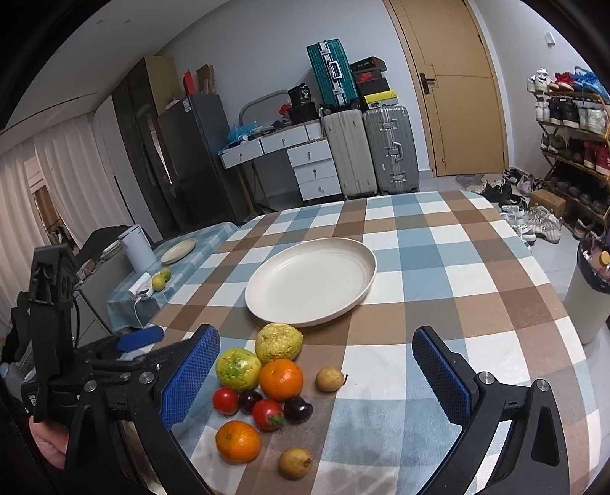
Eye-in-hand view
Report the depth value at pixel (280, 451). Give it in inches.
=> 6.3 in from the camera.
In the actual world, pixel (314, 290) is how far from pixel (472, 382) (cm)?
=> My estimate is 28.5 cm.
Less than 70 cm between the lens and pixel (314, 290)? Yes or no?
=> yes
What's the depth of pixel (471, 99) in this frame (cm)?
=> Its depth is about 146.1 cm.
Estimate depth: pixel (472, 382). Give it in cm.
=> Around 6.2 cm.
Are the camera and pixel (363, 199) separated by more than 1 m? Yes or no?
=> no
